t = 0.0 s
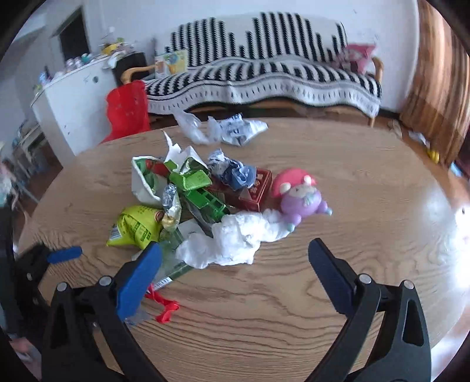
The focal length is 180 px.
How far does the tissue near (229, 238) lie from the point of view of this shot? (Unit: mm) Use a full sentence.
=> The distance between the lens and the tissue near (229, 238) is 169 millimeters.
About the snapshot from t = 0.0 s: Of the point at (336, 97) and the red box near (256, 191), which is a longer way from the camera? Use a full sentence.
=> Ranking the point at (336, 97) and the red box near (256, 191) by depth, the farther comes out as the point at (336, 97).
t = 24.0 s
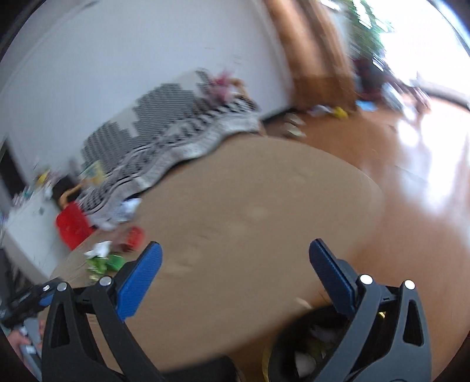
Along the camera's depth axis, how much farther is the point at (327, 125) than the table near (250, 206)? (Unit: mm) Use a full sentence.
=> Compared with the table near (250, 206), the point at (327, 125) is farther from the lens by 1170 millimeters.
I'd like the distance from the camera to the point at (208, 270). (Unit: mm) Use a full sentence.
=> The distance between the lens and the point at (208, 270) is 231 millimeters.
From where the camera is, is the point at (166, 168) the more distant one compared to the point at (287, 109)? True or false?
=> false
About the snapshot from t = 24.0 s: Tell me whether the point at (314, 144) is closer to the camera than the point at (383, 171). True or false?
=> false
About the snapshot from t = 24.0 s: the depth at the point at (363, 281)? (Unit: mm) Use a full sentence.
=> Looking through the camera, the point at (363, 281) is about 60 millimeters away.
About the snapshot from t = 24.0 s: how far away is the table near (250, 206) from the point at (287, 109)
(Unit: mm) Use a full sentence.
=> Measured in 3D, the distance from the point at (287, 109) to the table near (250, 206) is 2161 millimeters.
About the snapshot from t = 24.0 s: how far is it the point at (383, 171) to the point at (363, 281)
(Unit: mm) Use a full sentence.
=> The straight-line distance between the point at (383, 171) and the point at (363, 281) is 1057 millimeters.
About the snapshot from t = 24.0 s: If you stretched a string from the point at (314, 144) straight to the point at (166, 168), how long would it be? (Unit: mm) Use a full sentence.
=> A string stretched from the point at (314, 144) to the point at (166, 168) would measure 1100 millimeters.
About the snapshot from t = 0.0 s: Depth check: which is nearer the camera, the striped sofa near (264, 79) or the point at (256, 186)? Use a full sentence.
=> Of the striped sofa near (264, 79) and the point at (256, 186), the one in front from the camera's view is the point at (256, 186).
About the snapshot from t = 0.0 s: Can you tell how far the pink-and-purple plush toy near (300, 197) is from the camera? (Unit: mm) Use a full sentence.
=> From the lens, the pink-and-purple plush toy near (300, 197) is about 203 millimeters away.
